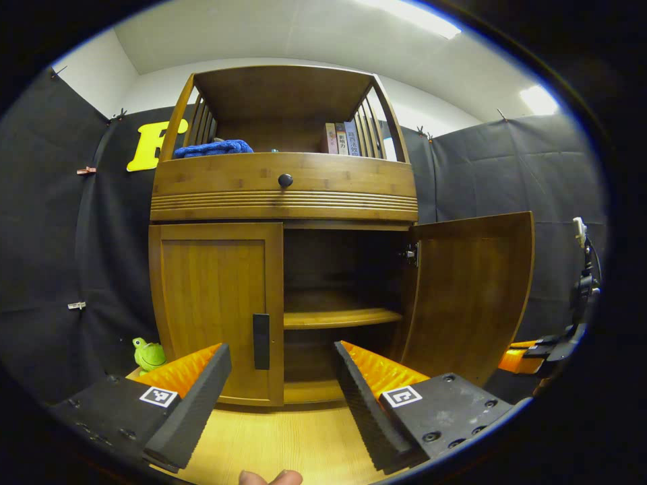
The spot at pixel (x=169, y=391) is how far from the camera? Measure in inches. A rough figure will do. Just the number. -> 2
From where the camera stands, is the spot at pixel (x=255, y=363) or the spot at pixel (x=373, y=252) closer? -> spot at pixel (x=255, y=363)
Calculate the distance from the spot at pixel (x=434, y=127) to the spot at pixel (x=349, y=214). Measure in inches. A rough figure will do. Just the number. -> 60
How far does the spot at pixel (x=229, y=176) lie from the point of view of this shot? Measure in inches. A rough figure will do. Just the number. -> 15
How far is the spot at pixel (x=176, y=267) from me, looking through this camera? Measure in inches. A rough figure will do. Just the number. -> 14
